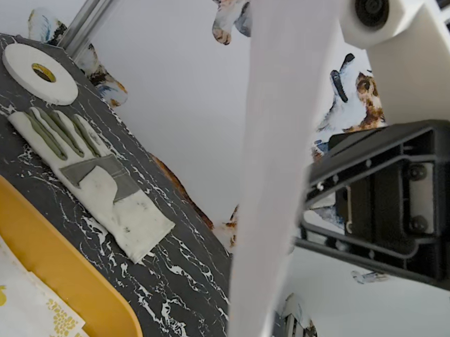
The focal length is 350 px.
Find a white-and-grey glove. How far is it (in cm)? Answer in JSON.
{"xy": [73, 149], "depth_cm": 50.6}
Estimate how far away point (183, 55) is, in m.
0.693
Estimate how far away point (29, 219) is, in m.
0.311
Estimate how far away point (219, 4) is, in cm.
65.7
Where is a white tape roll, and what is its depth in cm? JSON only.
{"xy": [35, 70], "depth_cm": 57.0}
